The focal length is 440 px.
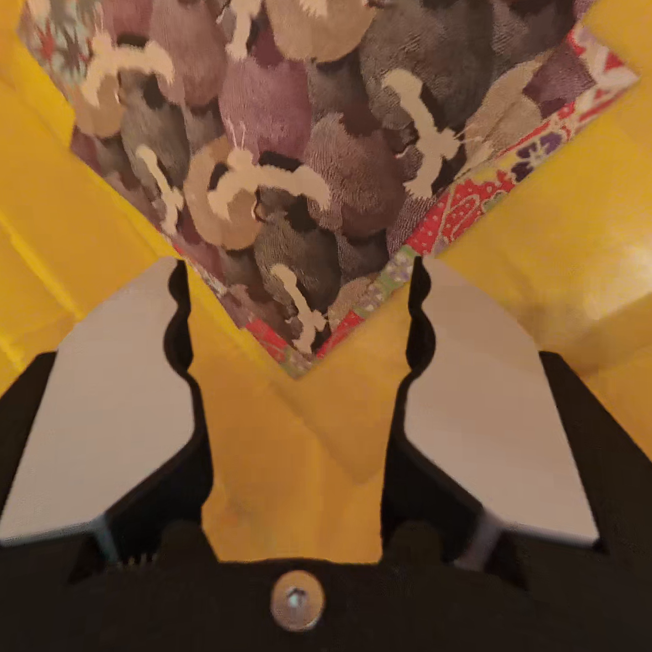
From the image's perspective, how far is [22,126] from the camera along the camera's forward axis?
189 millimetres

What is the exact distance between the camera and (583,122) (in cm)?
11.8

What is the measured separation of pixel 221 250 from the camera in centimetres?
18.4

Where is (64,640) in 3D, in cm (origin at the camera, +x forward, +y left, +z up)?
(4.7, 2.7, -3.2)

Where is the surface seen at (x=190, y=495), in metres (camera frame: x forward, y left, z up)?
(0.074, 0.022, -0.027)

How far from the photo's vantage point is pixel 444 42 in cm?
12.1

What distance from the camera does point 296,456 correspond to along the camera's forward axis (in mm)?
194

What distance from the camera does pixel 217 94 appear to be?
15.6 cm

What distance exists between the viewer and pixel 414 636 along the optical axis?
5.0cm

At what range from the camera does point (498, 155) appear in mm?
129

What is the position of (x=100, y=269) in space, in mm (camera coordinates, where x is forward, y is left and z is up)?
(184, 98, 26)

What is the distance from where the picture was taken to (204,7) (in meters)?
0.144
